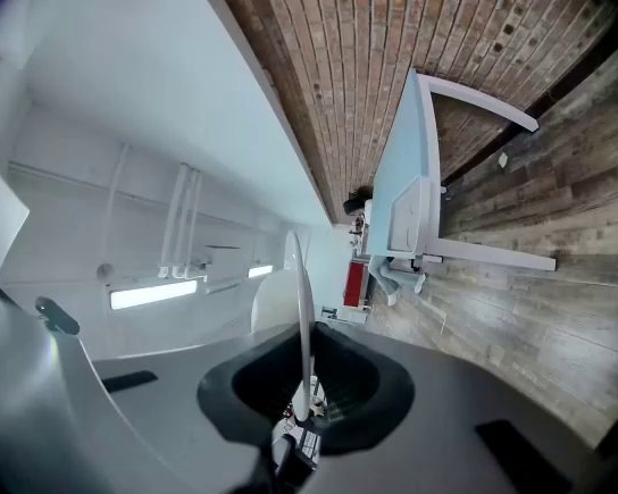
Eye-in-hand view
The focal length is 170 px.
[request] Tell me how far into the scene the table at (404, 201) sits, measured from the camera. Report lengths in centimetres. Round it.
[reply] About 56 centimetres
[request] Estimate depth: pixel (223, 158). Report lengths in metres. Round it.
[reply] About 1.45 metres
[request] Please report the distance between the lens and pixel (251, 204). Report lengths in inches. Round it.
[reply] About 139 inches
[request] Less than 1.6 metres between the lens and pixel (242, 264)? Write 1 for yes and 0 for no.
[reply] 0
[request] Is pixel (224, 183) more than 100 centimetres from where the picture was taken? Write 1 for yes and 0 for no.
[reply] 1
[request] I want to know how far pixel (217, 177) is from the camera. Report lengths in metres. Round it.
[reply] About 2.01 metres
